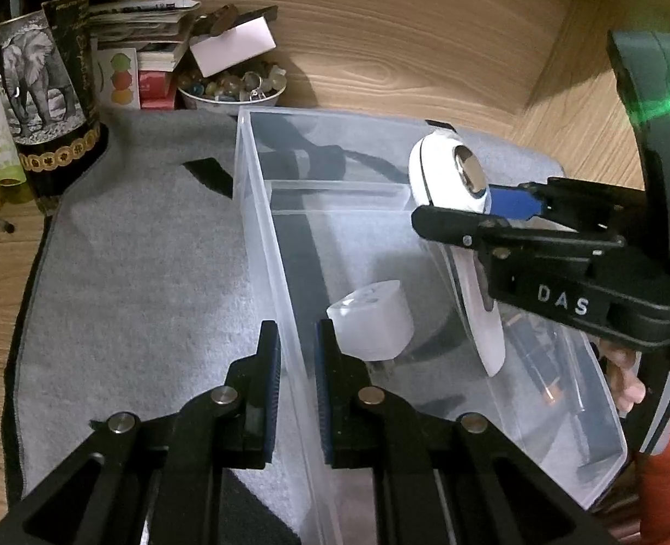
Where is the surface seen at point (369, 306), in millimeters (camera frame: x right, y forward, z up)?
(16, 157, -16)

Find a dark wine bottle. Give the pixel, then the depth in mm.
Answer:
(42, 57), 99 mm

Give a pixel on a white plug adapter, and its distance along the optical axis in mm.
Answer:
(372, 322), 156 mm

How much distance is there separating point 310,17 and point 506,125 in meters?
0.372

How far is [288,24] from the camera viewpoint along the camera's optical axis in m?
0.289

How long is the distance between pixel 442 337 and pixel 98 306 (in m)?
0.215

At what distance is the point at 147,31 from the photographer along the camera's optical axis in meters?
0.169

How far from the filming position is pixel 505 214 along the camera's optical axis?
17.9 centimetres

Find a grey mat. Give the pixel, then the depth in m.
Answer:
(146,275), 0.180 m

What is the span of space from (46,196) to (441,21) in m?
0.458

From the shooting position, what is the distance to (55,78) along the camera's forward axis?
11.6 centimetres

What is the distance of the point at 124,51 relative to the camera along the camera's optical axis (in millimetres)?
173

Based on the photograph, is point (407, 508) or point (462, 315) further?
point (462, 315)

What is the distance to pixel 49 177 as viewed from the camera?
157 millimetres

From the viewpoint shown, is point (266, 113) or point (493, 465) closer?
point (493, 465)

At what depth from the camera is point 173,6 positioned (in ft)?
0.555

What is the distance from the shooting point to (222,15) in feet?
0.696

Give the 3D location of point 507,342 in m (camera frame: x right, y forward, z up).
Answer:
(0.129, 0.222, -0.054)

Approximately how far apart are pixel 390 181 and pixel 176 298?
0.178 m

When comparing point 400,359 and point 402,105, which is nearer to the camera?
point 400,359

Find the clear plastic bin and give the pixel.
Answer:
[266, 199]
